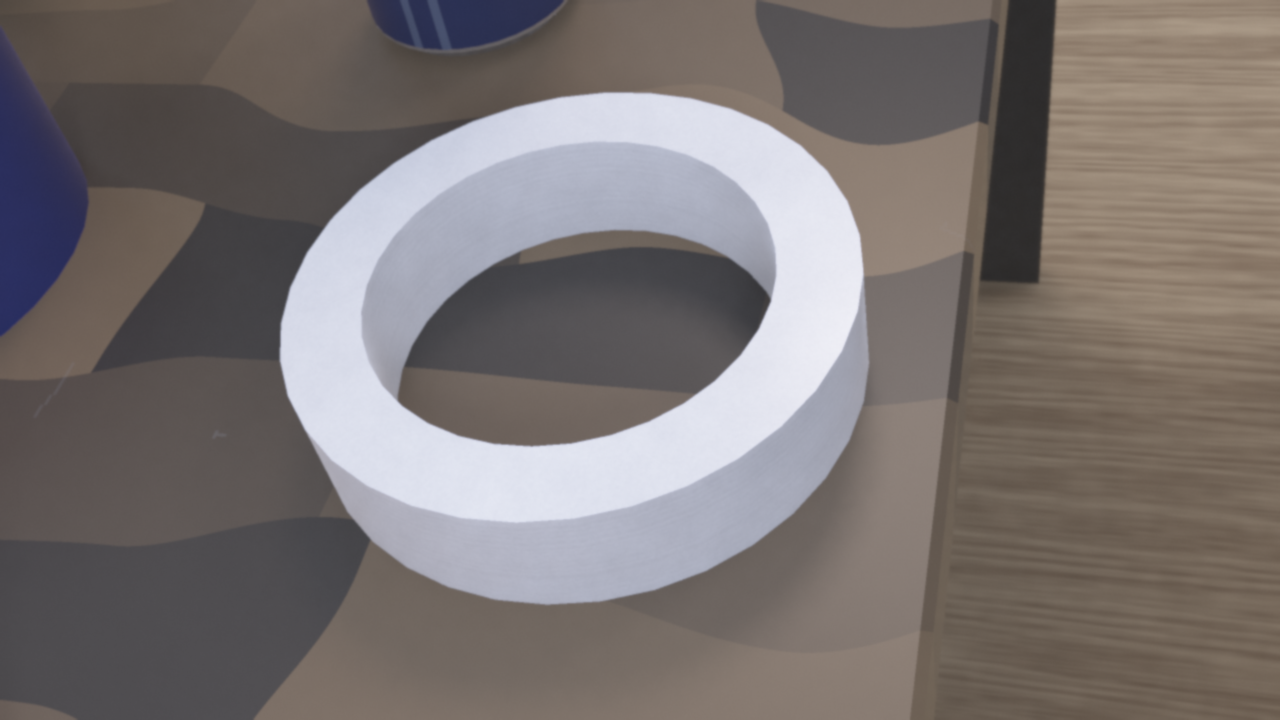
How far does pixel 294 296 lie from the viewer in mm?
276

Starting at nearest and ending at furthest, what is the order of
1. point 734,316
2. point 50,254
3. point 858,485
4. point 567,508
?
point 567,508 < point 858,485 < point 734,316 < point 50,254

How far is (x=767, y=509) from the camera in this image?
249 mm

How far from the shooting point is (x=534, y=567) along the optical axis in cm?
24.2

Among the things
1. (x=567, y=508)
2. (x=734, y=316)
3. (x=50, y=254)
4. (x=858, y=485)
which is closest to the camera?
(x=567, y=508)

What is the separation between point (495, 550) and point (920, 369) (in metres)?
0.086

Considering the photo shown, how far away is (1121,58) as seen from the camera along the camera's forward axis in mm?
1350

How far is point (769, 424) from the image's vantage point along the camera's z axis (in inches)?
9.36

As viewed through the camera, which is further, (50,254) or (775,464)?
(50,254)

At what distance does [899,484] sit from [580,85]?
13.6 cm

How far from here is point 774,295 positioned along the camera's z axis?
0.842 feet

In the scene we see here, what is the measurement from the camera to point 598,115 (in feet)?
0.974

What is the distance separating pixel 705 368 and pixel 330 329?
70 mm

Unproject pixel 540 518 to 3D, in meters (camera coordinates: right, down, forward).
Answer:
(-0.016, 0.025, 0.233)

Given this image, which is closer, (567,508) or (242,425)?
(567,508)

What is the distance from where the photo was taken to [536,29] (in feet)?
1.175

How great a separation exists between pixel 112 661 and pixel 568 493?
89 mm

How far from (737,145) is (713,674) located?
0.339 feet

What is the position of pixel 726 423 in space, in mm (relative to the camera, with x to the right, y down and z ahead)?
(14, 10, 239)

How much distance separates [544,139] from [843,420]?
0.280 feet

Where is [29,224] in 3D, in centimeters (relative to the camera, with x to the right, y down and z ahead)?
(-13.1, -2.9, 31.7)

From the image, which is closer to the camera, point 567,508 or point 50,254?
point 567,508

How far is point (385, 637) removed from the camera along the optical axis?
0.824ft
